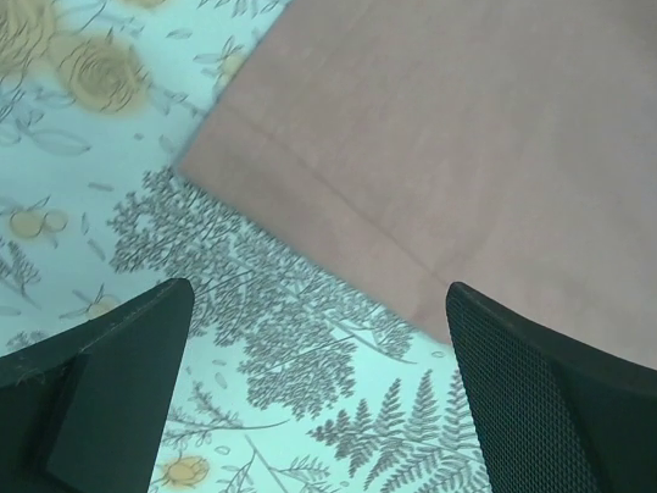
Tell me the distance from the viewpoint to the shirt at (488, 121). Roughly is fine.
=> 22 cm, roughly.
please estimate depth for the point at (263, 343)
Roughly is fine.
=> Roughly 23 cm from the viewpoint.
Say the depth of the point at (656, 211). Roughly is fine.
=> That's 26 cm.
distance from camera to the point at (382, 398)? Roughly is fine.
=> I'd say 25 cm.
Tell me if the point at (521, 110) is beyond 28 cm from the camera.
=> nope
What's the depth of the point at (650, 277) in this frame? Roughly is fine.
=> 27 cm from the camera.
Is it more than 6 cm from the camera to the point at (468, 361)?
=> yep
